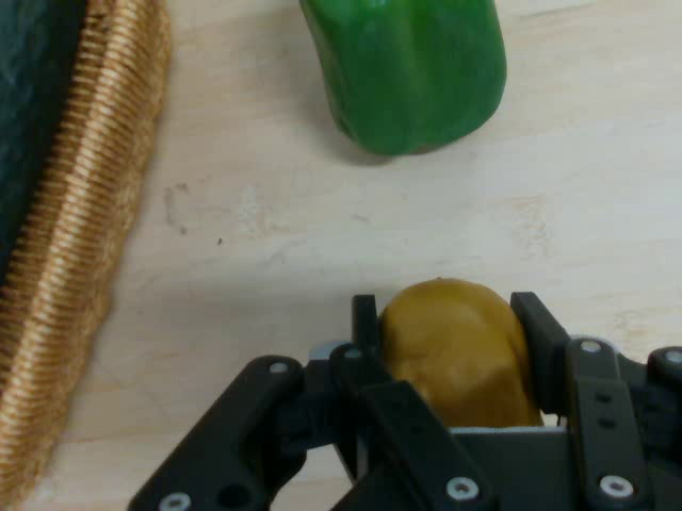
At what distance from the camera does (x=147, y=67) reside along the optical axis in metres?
0.216

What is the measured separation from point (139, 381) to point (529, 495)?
0.197 m

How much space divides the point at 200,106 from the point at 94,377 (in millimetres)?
121

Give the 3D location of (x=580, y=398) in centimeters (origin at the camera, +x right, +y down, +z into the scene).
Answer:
(4.3, 2.6, 11.6)

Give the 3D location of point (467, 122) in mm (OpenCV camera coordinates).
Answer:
(45, -48, 233)

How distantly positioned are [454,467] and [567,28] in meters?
0.212

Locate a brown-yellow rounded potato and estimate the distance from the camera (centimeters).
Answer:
(458,345), 16.6 centimeters

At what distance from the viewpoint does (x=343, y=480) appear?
0.805ft

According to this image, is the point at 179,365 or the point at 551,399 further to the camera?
the point at 179,365

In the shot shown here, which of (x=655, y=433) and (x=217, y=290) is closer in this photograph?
(x=655, y=433)

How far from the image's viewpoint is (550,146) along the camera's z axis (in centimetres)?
25.0

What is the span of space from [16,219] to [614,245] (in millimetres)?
224

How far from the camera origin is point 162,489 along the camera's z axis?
10.1 cm

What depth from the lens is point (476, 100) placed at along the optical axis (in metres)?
0.223

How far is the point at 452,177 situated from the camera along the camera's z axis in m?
0.255

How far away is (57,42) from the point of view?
0.822 feet

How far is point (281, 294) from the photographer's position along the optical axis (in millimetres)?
258
